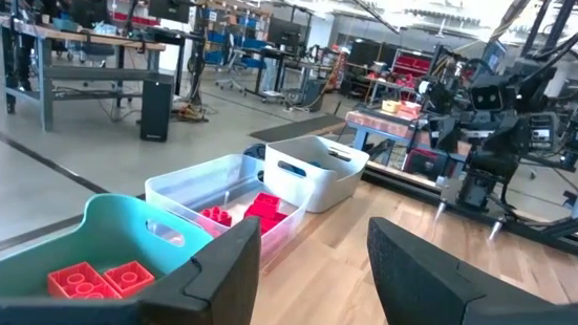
Input: For this image, determine the depth of the surface at (227, 105). In m, please. Tell me briefly.
Output: About 5.18 metres.
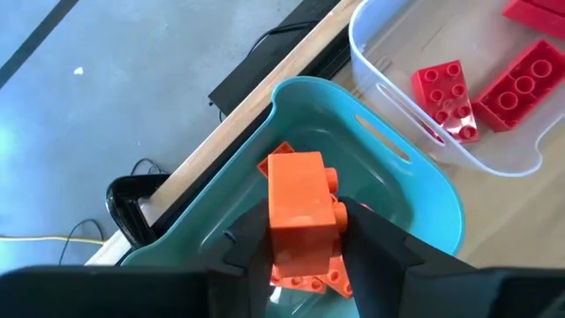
Input: For this image, determine the depth of the surface at (395, 45). In m, please. Tell me briefly.
Output: About 0.24 metres.
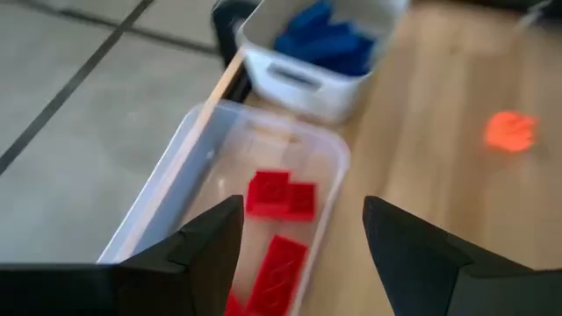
Input: For this image, determine the depth of the surface at (135, 118). In m, please. Tell me briefly.
Output: About 1.41 metres.
